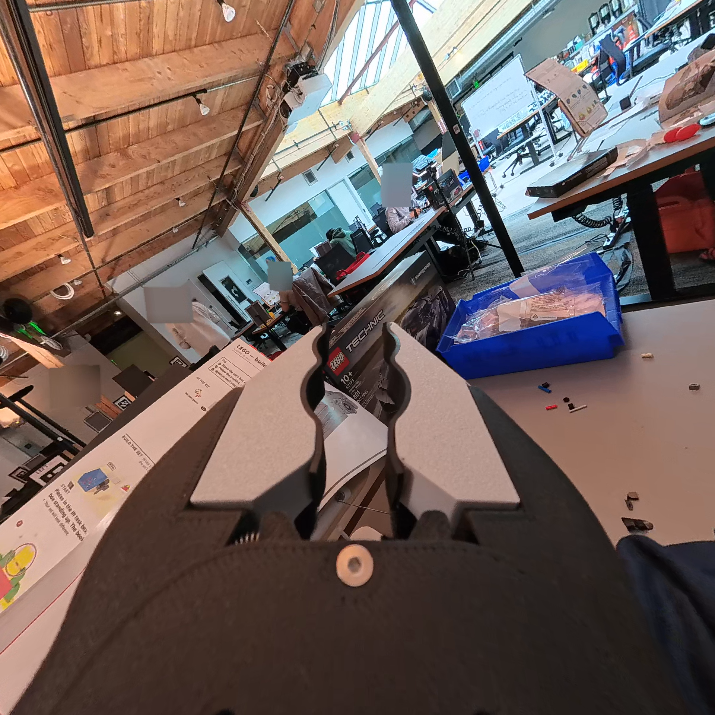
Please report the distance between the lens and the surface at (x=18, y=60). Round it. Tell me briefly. The surface at (x=18, y=60) sits about 6 feet away.
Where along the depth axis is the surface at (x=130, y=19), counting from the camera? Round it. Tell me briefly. It's 8 feet away.
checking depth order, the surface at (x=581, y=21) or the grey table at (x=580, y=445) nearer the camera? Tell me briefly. The grey table at (x=580, y=445) is in front.
